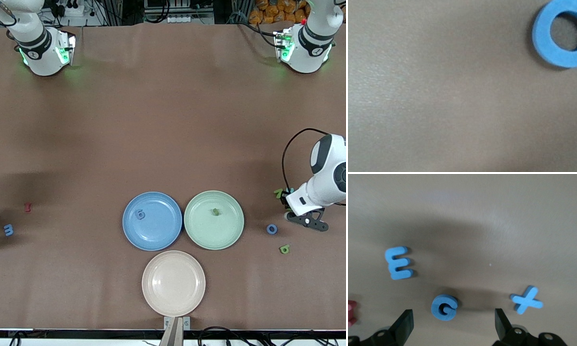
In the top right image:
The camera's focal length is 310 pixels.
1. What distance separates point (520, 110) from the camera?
14.9 cm.
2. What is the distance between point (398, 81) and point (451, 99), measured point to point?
2.7 cm.
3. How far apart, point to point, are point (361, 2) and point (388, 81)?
3.8 cm.
